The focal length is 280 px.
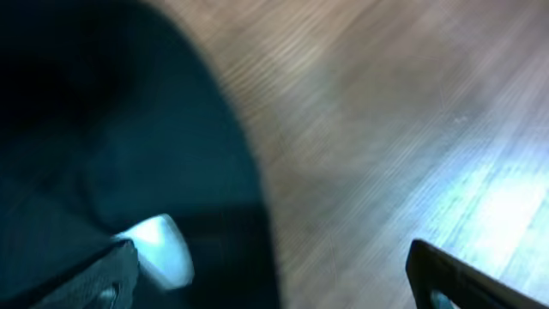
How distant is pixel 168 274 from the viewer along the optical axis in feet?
0.45

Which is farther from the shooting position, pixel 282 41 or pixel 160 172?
pixel 282 41

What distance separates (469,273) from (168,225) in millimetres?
127

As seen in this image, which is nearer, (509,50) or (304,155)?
(304,155)

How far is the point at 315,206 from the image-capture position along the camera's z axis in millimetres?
152

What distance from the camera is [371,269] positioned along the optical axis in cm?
14.6

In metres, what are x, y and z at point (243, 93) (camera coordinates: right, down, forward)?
(-0.019, -0.036, 0.165)

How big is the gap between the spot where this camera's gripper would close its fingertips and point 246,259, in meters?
0.05

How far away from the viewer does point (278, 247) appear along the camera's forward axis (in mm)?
144

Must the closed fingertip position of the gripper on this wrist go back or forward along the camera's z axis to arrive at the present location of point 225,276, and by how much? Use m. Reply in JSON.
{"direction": "forward", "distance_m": 0.043}

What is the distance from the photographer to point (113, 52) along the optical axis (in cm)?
16.2

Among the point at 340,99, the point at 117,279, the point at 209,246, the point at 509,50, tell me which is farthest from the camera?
the point at 509,50

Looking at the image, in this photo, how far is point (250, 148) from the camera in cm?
15.7

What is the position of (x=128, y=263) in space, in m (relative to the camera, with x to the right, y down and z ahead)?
(-0.047, 0.035, 0.089)

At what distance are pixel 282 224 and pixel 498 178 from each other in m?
0.14

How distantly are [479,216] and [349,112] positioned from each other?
0.10 metres

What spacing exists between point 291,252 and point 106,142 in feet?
0.38

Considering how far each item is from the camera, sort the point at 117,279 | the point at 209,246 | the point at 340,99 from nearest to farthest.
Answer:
the point at 117,279, the point at 209,246, the point at 340,99

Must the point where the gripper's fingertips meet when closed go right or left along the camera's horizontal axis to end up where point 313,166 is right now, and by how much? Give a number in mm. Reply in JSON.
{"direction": "right", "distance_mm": 23}

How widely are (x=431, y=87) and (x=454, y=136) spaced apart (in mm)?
34

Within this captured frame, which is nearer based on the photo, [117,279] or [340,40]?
[117,279]

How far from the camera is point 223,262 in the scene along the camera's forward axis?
0.459 feet

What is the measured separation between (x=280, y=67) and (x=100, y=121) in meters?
0.11

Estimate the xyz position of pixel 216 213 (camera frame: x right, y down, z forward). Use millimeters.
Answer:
(-31, 31, 146)

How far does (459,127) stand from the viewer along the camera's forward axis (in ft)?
0.57

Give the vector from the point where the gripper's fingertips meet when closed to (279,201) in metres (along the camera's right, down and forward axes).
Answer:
(0.003, -0.009, 0.055)

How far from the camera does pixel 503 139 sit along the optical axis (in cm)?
17.6
